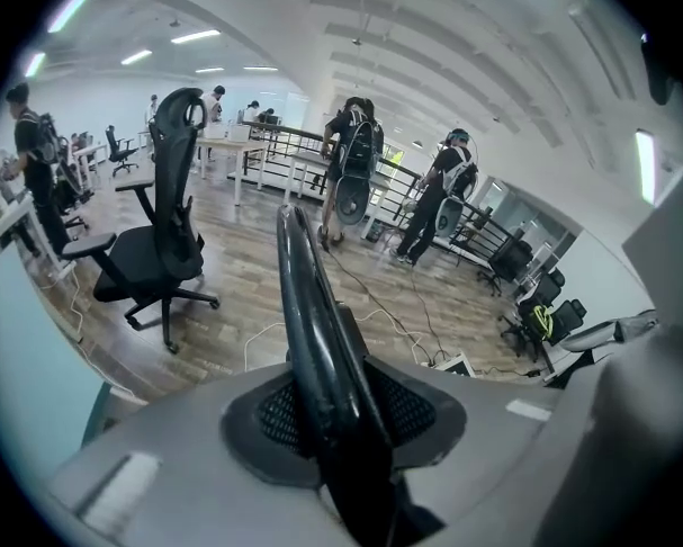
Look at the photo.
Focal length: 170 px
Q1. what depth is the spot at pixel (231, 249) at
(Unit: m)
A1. 1.377 meters

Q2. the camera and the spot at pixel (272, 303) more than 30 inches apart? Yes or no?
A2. yes

